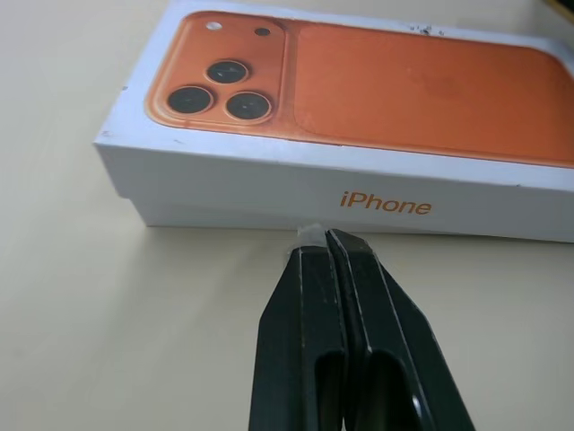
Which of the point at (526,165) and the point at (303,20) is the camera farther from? The point at (303,20).
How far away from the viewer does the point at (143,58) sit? 12.8 cm.
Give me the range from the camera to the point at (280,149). 11.1 cm.
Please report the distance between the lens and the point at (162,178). 11.6 cm.
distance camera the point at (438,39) 15.8 cm.
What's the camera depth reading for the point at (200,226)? 13.9 cm.
